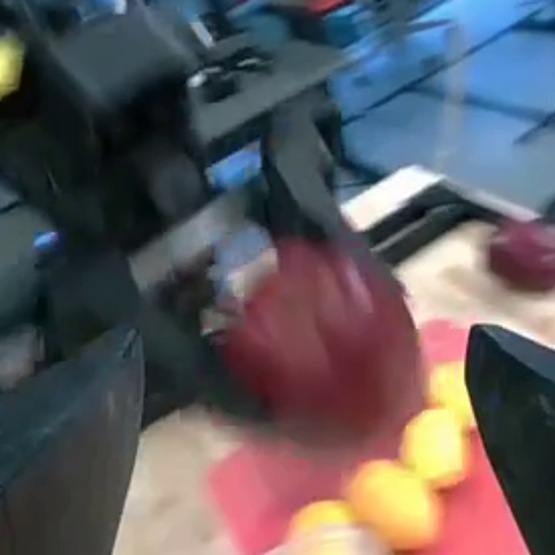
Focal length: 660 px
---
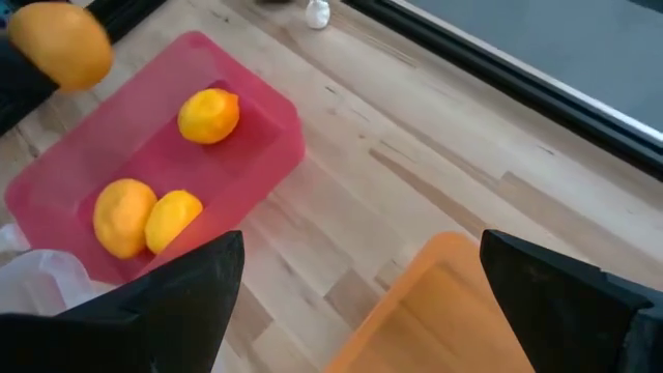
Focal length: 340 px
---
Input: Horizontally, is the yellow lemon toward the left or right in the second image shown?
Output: Left.
